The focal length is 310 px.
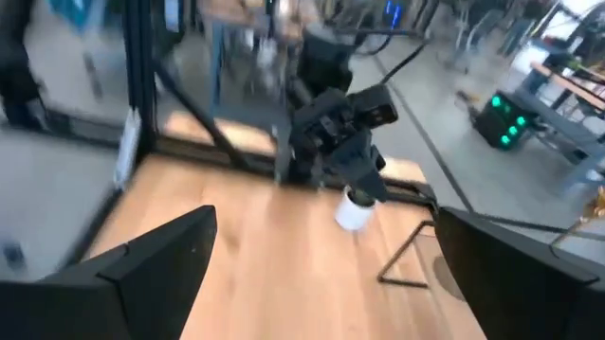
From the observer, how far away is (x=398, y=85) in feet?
13.281

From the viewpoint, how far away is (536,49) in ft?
11.467

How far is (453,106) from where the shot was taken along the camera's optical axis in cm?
405.0

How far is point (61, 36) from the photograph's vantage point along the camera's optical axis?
258.8cm

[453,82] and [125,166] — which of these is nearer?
[125,166]

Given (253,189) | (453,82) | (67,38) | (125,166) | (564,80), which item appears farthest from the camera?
(453,82)

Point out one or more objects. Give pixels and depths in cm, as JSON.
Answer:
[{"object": "small white pot", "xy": [357, 211], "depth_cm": 65.2}]

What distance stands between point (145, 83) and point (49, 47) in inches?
103.14

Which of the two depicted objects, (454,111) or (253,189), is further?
(454,111)

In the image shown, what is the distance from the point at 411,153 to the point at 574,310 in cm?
286.8

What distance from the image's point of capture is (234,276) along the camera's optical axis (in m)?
0.531

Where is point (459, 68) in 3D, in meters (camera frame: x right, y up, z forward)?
(2.762, 1.784, 5.364)

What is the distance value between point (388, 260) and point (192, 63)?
9.102 ft

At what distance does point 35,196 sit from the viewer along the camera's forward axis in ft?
4.494

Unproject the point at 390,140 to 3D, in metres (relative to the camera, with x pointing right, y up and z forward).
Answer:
(0.812, 0.272, 2.843)

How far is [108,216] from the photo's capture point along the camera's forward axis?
1.803 feet

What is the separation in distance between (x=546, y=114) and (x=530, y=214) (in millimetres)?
1249

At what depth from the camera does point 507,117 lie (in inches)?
129.85
